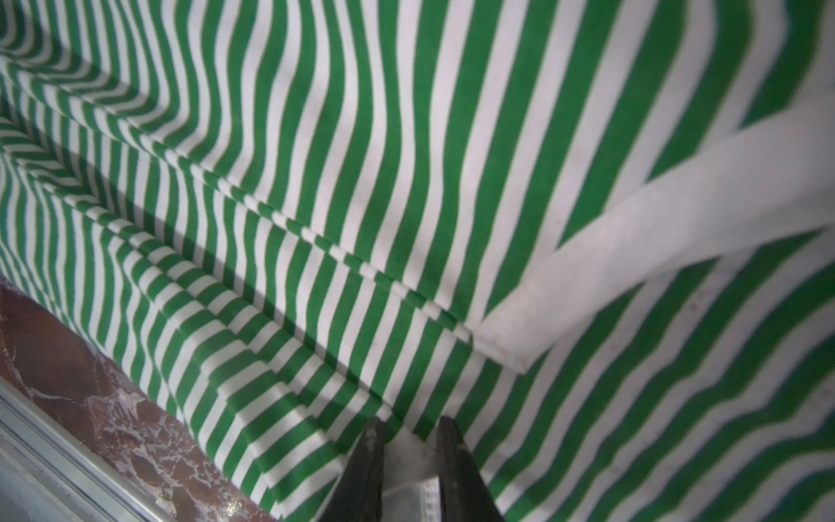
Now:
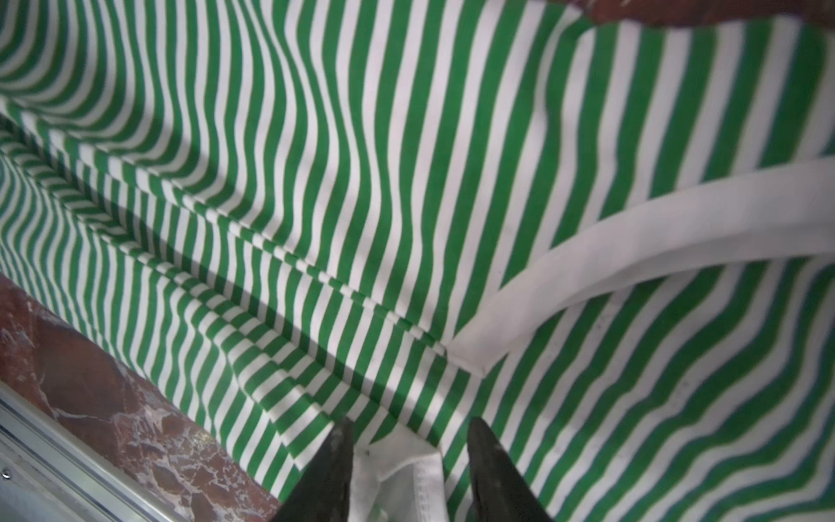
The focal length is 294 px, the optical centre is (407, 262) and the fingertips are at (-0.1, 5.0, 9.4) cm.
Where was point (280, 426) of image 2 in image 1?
[252, 432]
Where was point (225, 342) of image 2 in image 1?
[186, 323]
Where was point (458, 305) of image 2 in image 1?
[493, 273]
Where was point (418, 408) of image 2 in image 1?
[430, 407]
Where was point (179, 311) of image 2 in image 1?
[135, 281]
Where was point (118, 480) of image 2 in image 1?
[96, 467]
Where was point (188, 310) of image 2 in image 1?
[143, 281]
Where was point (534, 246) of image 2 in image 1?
[617, 183]
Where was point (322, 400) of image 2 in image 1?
[308, 399]
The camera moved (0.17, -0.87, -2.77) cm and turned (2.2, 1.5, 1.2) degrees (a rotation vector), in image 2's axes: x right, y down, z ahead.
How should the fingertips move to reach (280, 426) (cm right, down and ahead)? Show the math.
In image 1: (252, 432)
Lens distortion: small
With the camera's turn undone = (252, 432) rotated by (-2.2, -1.5, -1.2) degrees = (242, 453)
Shift in x = 242 − 280 = -38 px
Pixels from centre = 242 − 407 = -165 px
Depth = (focal length × move right − pixels from centre × move ahead) ÷ shift = (294 × 0.17 − (-165) × (-2.77)) ÷ (-38) = (49.98 − 457.05) ÷ (-38) = -407.07 ÷ (-38) = 10.7 cm
Right of the camera ≈ -4.6 cm
Down from the camera ≈ 5.6 cm
Offset = (right, down, depth) − fingertips = (-4.6, 5.6, 10.7) − (-0.1, 5.0, 9.4) = (-4.5, 0.6, 1.3) cm
If I closed now, would that point be between the fingertips? maybe
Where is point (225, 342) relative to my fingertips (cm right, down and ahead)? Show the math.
In image 1: (186, 323)
Lens distortion: small
With the camera's turn undone = (186, 323) rotated by (-2.2, -1.5, -1.2) degrees = (173, 341)
Shift in x = 173 − 225 = -52 px
Pixels from centre = 173 − 407 = -234 px
Depth = (focal length × move right − pixels from centre × move ahead) ÷ shift = (294 × 0.17 − (-234) × (-2.77)) ÷ (-52) = (49.98 − 648.18) ÷ (-52) = -598.2 ÷ (-52) = 11.5 cm
Right of the camera = (x − centre x) × depth ÷ focal length = (225 − 407) × 11.5 ÷ 294 = -7.1 cm
Down from the camera = (y − centre y) × depth ÷ focal length = (342 − 262) × 11.5 ÷ 294 = 3.1 cm
Offset = (right, down, depth) − fingertips = (-7.1, 3.1, 11.5) − (-0.1, 5.0, 9.4) = (-7.0, -1.9, 2.1) cm
If I closed now, would that point be between the fingertips? no
